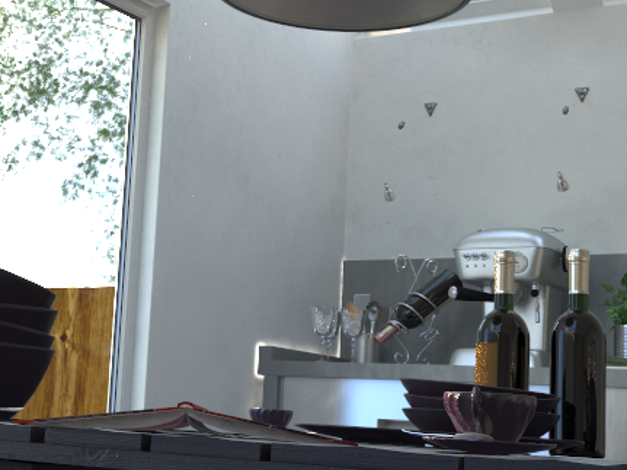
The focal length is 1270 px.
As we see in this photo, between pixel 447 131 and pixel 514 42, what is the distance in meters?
0.40

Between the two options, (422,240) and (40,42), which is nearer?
(40,42)

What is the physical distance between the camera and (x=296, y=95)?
465 centimetres

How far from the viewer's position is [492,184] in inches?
183

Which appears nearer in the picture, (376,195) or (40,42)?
(40,42)

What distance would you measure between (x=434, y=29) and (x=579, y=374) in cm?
294

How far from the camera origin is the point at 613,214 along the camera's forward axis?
440 cm

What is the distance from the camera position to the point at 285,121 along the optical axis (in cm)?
458

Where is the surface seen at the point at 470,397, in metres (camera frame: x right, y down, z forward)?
(0.13, 0.14, 1.11)

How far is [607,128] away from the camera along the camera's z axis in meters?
4.46

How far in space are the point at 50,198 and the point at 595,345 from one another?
6.38 ft

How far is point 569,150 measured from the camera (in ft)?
14.8

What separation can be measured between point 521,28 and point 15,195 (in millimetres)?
2090

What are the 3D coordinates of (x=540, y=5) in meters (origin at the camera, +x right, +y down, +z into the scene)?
(0.83, -0.84, 4.72)

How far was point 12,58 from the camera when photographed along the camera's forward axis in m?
3.49

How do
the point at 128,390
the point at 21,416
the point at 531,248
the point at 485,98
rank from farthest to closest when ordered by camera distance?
the point at 485,98 > the point at 531,248 > the point at 128,390 > the point at 21,416

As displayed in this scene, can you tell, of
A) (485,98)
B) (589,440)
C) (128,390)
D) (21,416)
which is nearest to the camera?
(589,440)

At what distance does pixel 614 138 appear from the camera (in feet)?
14.6

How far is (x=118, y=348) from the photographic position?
3.83 meters

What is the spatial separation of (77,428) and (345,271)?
12.3 ft

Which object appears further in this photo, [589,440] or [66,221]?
[66,221]

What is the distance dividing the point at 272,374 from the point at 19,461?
3.25 metres

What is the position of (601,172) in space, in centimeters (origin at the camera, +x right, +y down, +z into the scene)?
(98, -21, 444)
